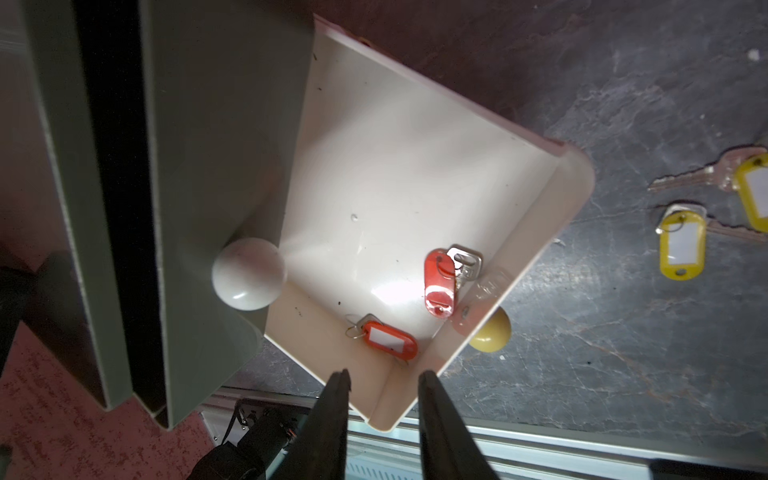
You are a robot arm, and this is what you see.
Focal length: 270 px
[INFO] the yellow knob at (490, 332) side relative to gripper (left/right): Right
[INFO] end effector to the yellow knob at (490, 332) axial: 2.7 inches
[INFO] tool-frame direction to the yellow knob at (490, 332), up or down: Down
